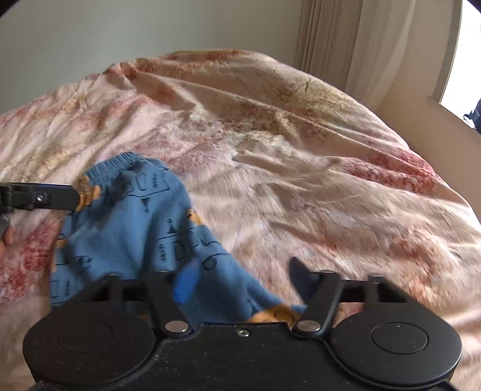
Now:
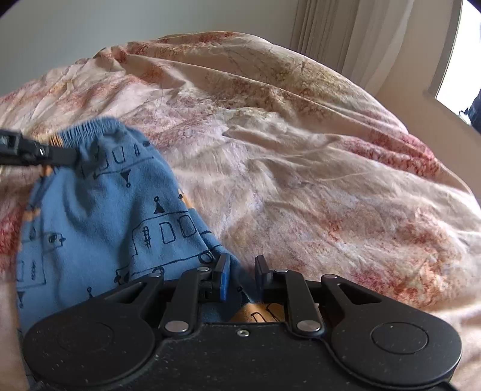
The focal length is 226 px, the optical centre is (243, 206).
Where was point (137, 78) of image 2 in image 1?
[149, 98]
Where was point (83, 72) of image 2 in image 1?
[95, 90]
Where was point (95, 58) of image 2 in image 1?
[105, 74]
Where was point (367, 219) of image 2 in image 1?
[363, 238]
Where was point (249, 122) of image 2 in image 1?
[256, 147]
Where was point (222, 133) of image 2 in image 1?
[232, 158]
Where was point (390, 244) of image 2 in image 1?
[383, 259]
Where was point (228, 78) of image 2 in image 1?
[236, 101]
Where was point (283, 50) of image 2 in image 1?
[287, 69]
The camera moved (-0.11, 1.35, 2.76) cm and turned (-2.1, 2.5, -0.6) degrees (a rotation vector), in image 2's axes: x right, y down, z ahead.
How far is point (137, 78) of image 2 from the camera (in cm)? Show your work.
Match in image 1: (149, 98)
Lens distortion: too large to triangulate
Depth ≈ 38.9 cm
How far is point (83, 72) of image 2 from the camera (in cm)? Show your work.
Match in image 1: (95, 90)
Lens distortion: too large to triangulate
Depth ≈ 44.3 cm
